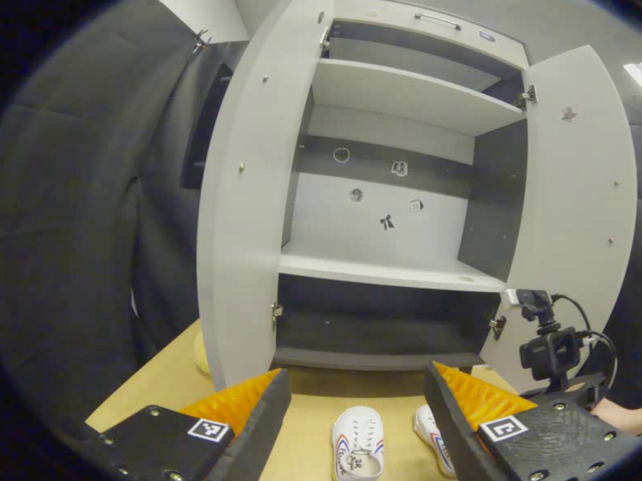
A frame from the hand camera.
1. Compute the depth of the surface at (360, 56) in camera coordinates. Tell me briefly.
Close to 551 millimetres.
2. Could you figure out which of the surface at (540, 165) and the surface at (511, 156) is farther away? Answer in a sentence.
The surface at (511, 156) is further.
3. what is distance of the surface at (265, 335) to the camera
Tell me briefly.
Estimated at 373 millimetres.
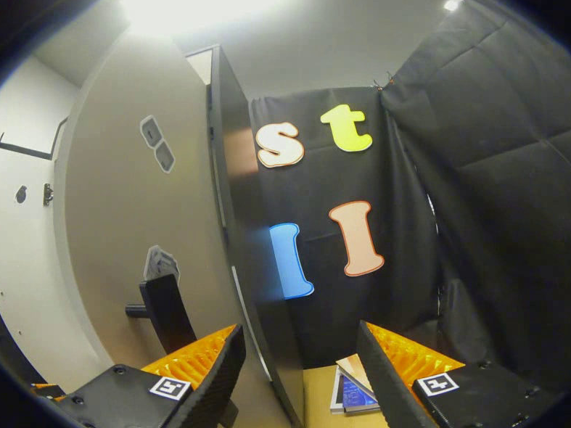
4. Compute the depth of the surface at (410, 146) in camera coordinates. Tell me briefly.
Close to 809 millimetres.
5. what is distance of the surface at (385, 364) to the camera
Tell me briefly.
Estimated at 78 millimetres.
